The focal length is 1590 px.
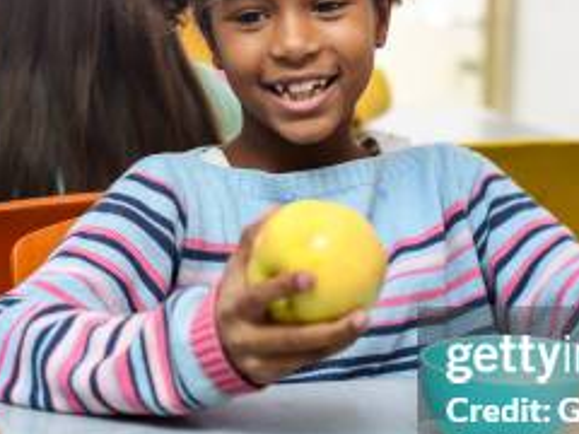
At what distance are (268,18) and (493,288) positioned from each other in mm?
342

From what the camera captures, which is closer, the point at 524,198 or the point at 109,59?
the point at 524,198

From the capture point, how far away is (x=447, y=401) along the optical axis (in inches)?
43.9

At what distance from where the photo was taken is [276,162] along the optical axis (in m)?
1.58

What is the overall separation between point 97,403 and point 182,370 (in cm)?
9

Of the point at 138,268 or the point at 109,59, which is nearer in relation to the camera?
the point at 138,268

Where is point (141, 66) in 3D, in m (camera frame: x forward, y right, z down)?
(2.12, -0.20, -0.20)

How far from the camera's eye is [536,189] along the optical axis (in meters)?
2.19

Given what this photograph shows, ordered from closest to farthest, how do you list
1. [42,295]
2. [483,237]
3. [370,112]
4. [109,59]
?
1. [42,295]
2. [483,237]
3. [109,59]
4. [370,112]

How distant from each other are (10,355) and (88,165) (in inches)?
32.7

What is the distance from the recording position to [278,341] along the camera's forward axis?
114 centimetres

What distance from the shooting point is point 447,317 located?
59.9 inches

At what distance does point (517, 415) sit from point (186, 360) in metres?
0.25

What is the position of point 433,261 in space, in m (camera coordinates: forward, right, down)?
(1.53, 0.14, 0.04)

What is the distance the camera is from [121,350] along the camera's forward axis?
120cm

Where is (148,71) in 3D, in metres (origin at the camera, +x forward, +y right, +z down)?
(2.13, -0.19, -0.20)

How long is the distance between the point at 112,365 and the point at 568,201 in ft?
3.71

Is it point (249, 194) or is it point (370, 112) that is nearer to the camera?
point (249, 194)

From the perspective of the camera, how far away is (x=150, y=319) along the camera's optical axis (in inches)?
47.6

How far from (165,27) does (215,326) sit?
91 centimetres

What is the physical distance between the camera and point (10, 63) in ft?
6.90

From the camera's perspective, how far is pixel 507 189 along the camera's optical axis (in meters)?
1.58

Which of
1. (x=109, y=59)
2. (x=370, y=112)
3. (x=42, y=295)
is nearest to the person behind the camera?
(x=42, y=295)
